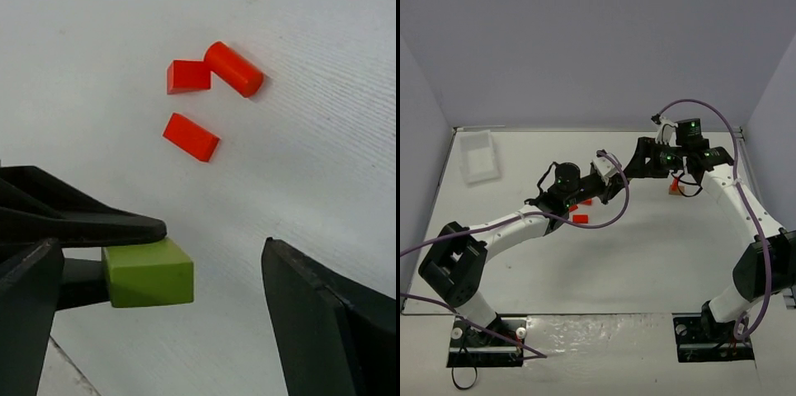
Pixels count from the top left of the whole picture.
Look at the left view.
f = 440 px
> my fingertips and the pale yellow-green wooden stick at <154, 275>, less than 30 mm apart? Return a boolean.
true
